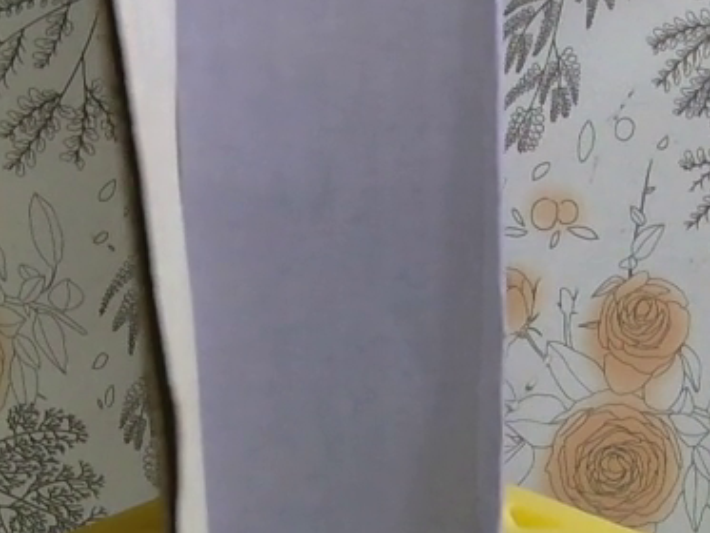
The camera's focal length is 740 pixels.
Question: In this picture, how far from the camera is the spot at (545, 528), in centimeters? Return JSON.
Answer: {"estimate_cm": 7.8}

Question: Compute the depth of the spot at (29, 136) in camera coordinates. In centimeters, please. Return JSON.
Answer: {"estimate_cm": 20.2}

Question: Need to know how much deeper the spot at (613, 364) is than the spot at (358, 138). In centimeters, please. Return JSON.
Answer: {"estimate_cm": 15.1}

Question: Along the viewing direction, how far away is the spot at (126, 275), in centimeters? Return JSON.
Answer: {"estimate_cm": 20.6}

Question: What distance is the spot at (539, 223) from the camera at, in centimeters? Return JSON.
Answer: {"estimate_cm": 20.8}

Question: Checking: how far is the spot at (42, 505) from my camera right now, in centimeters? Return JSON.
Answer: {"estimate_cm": 21.0}

